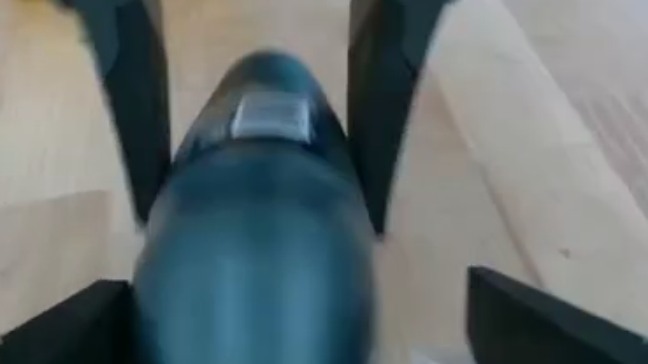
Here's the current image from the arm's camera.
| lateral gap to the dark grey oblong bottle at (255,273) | Left 1 cm. |
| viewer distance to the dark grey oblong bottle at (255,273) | 9 cm. |
